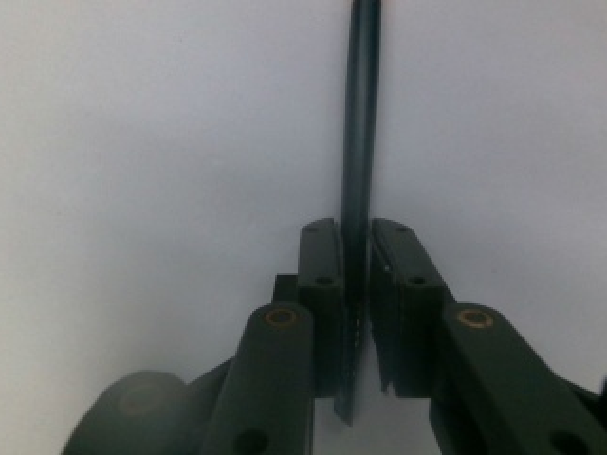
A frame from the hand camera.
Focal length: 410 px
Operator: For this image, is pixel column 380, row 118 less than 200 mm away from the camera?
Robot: Yep
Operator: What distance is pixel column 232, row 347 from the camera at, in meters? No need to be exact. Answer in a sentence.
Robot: Pixel column 232, row 347 is at a depth of 0.11 m.
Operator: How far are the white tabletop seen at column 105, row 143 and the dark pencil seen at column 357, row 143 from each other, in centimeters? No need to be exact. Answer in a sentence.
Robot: The real-world distance between the white tabletop seen at column 105, row 143 and the dark pencil seen at column 357, row 143 is approximately 7 cm.
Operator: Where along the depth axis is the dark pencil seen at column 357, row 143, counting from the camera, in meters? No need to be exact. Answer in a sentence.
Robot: The dark pencil seen at column 357, row 143 appears at a camera distance of 0.10 m.
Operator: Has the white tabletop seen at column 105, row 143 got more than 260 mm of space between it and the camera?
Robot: Nope
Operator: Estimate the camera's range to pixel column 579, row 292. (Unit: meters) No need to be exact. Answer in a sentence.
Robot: The camera sees pixel column 579, row 292 at a depth of 0.11 m.
